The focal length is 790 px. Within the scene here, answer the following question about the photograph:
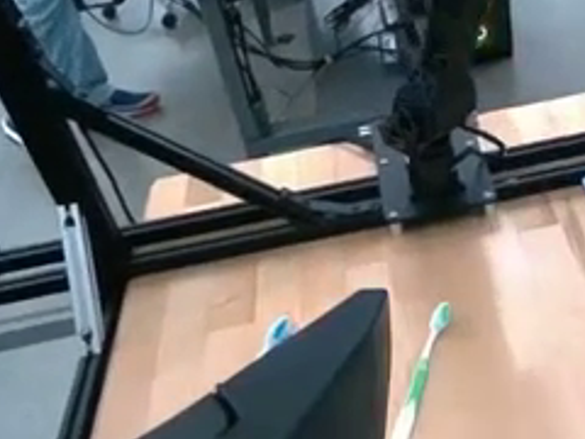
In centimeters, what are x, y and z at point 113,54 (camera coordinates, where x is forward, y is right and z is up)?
(351.0, -71.2, 68.6)

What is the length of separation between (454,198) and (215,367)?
0.302 metres

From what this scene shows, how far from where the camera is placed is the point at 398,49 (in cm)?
254.3

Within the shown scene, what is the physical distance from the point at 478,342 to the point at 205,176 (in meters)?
0.333

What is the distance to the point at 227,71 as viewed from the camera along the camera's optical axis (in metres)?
2.157

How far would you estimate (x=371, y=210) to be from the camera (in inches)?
34.71

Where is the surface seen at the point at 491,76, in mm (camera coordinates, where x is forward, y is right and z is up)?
(2754, 709, 513)

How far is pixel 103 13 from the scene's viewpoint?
376.3 centimetres

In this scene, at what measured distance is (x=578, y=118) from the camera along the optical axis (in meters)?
0.952

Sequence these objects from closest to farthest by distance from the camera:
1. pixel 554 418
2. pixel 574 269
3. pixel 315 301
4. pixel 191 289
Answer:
pixel 554 418 → pixel 574 269 → pixel 315 301 → pixel 191 289

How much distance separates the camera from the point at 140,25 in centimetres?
370.8

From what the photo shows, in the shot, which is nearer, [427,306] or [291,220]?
[427,306]

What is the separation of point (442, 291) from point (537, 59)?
2221 mm

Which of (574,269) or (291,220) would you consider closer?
(574,269)

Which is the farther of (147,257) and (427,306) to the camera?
(147,257)

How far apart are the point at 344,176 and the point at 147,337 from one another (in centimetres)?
29.3

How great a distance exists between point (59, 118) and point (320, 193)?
280 mm

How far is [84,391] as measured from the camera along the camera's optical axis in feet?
2.642

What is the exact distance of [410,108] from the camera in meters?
0.805

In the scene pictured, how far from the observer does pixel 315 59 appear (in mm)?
2622

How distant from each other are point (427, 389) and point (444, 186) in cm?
25.3

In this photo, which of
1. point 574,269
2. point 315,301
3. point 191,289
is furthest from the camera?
point 191,289

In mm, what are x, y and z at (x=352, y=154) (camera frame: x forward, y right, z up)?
(1011, 78, 82)
